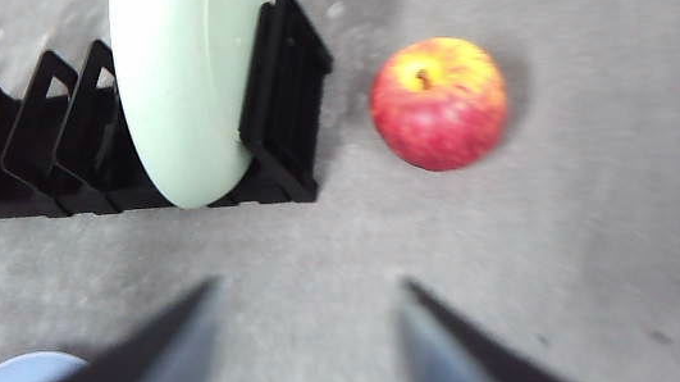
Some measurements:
**Question:** Do you need to move left to be aligned with the apple?
**Answer:** No.

**Question:** Tell me whether the jaws would still fall short of the apple once pushed 40 centimeters along their axis.
**Answer:** No.

